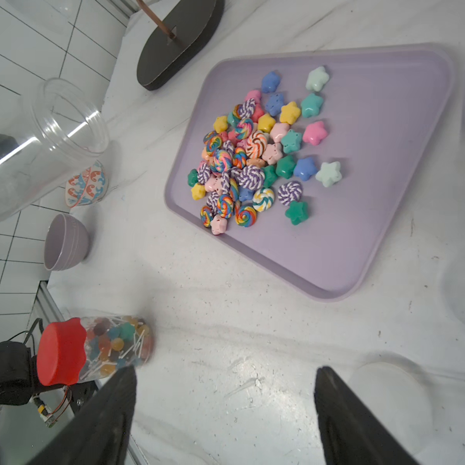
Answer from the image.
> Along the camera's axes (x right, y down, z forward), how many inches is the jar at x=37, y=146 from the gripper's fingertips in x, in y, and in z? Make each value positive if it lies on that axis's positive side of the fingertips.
[-4.8, -4.1, 2.9]
